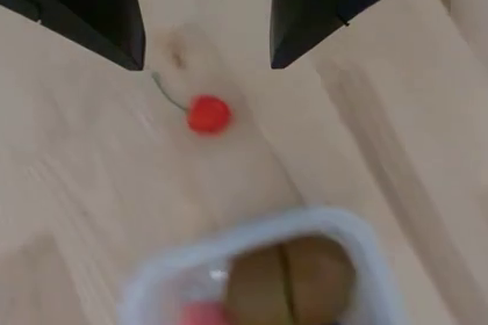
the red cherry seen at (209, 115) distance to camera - 0.22m
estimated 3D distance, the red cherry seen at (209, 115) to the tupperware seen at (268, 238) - 0.08m
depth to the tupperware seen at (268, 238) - 0.17m
